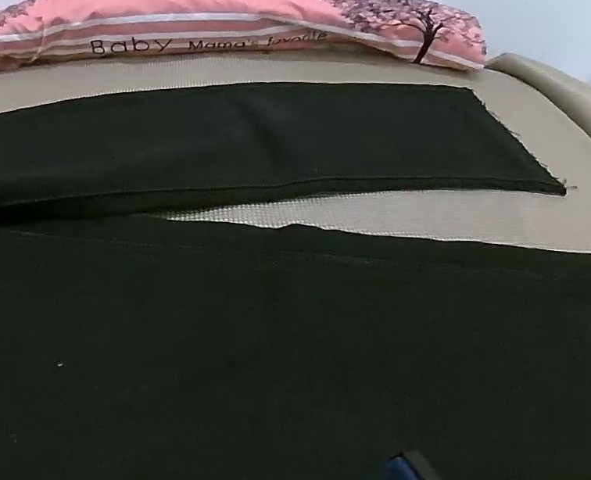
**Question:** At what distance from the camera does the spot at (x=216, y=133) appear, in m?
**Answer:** About 0.393 meters.

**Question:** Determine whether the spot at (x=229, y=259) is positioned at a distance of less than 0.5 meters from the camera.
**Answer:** Yes.

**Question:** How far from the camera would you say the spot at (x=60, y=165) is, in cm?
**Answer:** About 33.4 centimeters.

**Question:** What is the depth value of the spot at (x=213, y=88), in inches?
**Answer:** About 18.3 inches.

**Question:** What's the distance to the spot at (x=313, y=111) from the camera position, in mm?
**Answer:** About 440 millimeters.

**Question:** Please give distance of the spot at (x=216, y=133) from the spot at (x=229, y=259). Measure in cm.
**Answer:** About 14.9 centimeters.

